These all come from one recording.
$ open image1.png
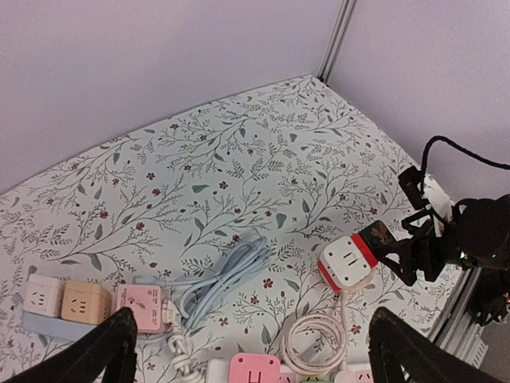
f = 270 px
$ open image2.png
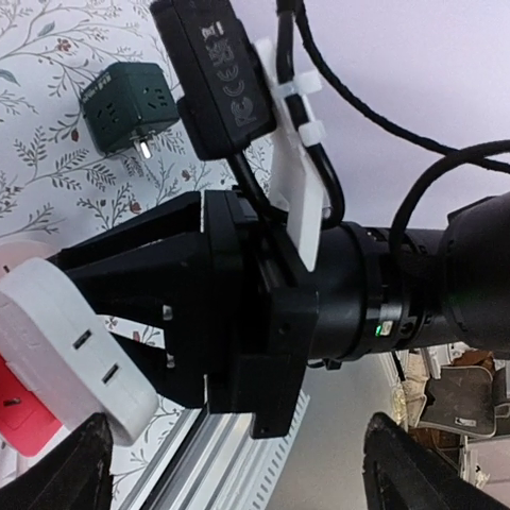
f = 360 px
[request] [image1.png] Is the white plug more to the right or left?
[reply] right
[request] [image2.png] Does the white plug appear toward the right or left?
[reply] left
